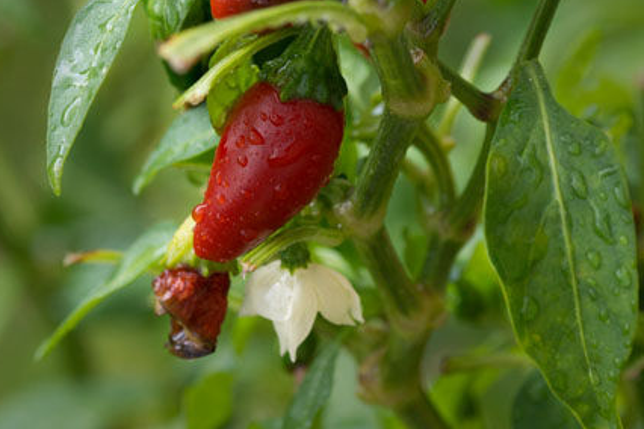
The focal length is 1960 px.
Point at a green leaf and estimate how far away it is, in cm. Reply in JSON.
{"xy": [566, 253], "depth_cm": 23.0}
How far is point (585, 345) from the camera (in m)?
0.23
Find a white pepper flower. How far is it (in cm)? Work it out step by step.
Pixel: (300, 301)
Edges: (245, 298), (360, 305)
Size in pixels = sqrt((360 - 245)**2 + (305 - 298)**2) = 115 px
True size ~ 1.5 cm
Distance from the camera = focal length * true size / size in pixels = 1960 * 1.5 / 115 = 25.6 cm
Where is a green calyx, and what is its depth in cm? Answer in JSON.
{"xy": [309, 70], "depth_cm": 23.9}
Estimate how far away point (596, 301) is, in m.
0.23
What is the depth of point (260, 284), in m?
0.26
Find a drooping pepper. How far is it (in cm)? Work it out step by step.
Pixel: (274, 148)
Edges: (213, 260), (331, 40)
Size in pixels = sqrt((331 - 213)**2 + (260 - 40)**2) = 250 px
True size ~ 3.1 cm
Distance from the camera = focal length * true size / size in pixels = 1960 * 3.1 / 250 = 24.3 cm
